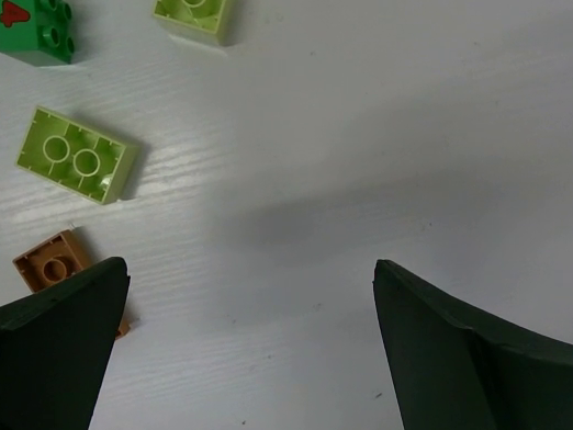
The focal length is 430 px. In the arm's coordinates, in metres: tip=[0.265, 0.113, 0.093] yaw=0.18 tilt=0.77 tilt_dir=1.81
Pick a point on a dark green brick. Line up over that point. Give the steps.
Dark green brick: pixel (34, 20)
Spot straight below the gripper: (264, 234)
Offset right in the image ≈ -0.100 m
Offset up in the image ≈ 0.100 m
Image right, in the arm's axes = (cos(yaw), sin(yaw)) = (cos(0.18), sin(0.18)) = (0.984, 0.179)
Image up, in the arm's axes = (-sin(yaw), cos(yaw)) = (-0.179, 0.984)
Move = offset right × image right + offset up × image up = -0.100 × (0.984, 0.179) + 0.100 × (-0.179, 0.984) = (-0.116, 0.081) m
Goal = tip + move = (0.265, 0.113) + (-0.116, 0.081) = (0.149, 0.194) m
Distance to move = √((-0.116)² + 0.081²) = 0.141 m
Lined up before moving (within 0.02 m)? 0.141 ≥ 0.02, so no
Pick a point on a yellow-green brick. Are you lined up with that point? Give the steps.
Yellow-green brick: pixel (76, 154)
Spot straight below the gripper: (264, 234)
Offset right in the image ≈ -0.089 m
Offset up in the image ≈ 0.043 m
Image right, in the arm's axes = (cos(yaw), sin(yaw)) = (cos(0.18), sin(0.18)) = (0.984, 0.179)
Image up, in the arm's axes = (-sin(yaw), cos(yaw)) = (-0.179, 0.984)
Move = offset right × image right + offset up × image up = -0.089 × (0.984, 0.179) + 0.043 × (-0.179, 0.984) = (-0.095, 0.026) m
Goal = tip + move = (0.265, 0.113) + (-0.095, 0.026) = (0.170, 0.139) m
Distance to move = √((-0.095)² + 0.026²) = 0.098 m
Lined up (within 0.02 m)? 0.098 ≥ 0.02, so no
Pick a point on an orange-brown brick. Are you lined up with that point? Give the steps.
Orange-brown brick: pixel (53, 264)
Spot straight below the gripper: (264, 234)
Offset right in the image ≈ -0.112 m
Offset up in the image ≈ -0.015 m
Image right, in the arm's axes = (cos(yaw), sin(yaw)) = (cos(0.18), sin(0.18)) = (0.984, 0.179)
Image up, in the arm's axes = (-sin(yaw), cos(yaw)) = (-0.179, 0.984)
Move = offset right × image right + offset up × image up = -0.112 × (0.984, 0.179) + (-0.015) × (-0.179, 0.984) = (-0.108, -0.035) m
Goal = tip + move = (0.265, 0.113) + (-0.108, -0.035) = (0.157, 0.078) m
Distance to move = √((-0.108)² + (-0.035)²) = 0.114 m
Lined up (within 0.02 m)? 0.114 ≥ 0.02, so no
